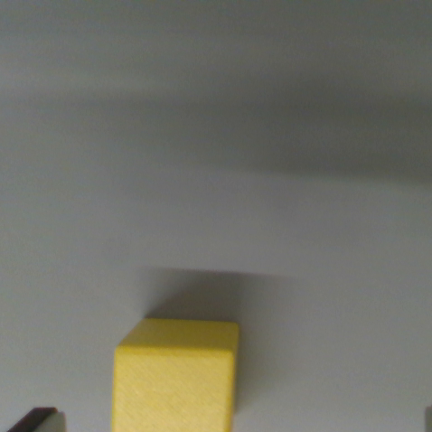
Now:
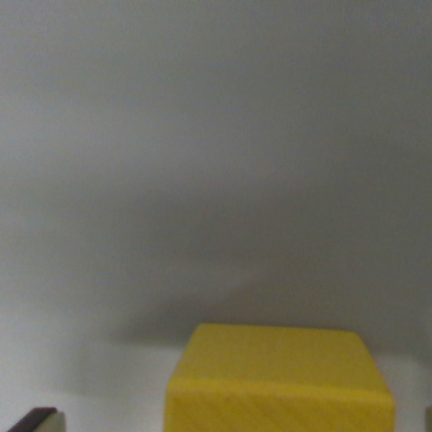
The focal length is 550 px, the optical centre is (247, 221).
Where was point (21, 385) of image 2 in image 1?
[33, 358]
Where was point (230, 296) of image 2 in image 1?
[160, 302]
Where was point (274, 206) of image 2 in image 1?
[185, 248]
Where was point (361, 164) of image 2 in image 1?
[236, 224]
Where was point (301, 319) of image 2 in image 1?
[203, 316]
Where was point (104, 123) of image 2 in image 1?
[84, 200]
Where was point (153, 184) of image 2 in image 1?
[113, 236]
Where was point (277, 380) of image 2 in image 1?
[173, 345]
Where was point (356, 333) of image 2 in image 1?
[234, 324]
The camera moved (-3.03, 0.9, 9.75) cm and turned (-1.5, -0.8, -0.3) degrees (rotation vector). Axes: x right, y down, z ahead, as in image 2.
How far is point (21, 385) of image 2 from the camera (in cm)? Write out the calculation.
Same point in image 1: (33, 358)
Lens distortion: small
Without the rotation = (33, 358) rotated by (1.5, 0.8, 0.3) degrees = (42, 341)
Shift in y = 341 − 385 = -44 px
Pixels from centre = 341 − 221 = 120 px
Depth = (focal length × move down − pixels from centre × move ahead) / shift = (550 × 0.9 − 120 × 9.75) / (-44) = (495 − 1170) / (-44) = -675 / (-44) = 15.3 cm
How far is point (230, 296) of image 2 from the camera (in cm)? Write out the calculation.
Same point in image 1: (160, 302)
Lens distortion: small
Without the rotation = (160, 302) rotated by (1.5, 0.8, 0.3) degrees = (168, 287)
Shift in x = 168 − 230 = -62 px
Pixels from centre = 168 − 247 = -79 px
Depth = (focal length × move right − pixels from centre × move ahead) / shift = (550 × (-3.03) − (-79) × 9.75) / (-62) = (-1666.5 − (-770.25)) / (-62) = -896.25 / (-62) = 14.5 cm
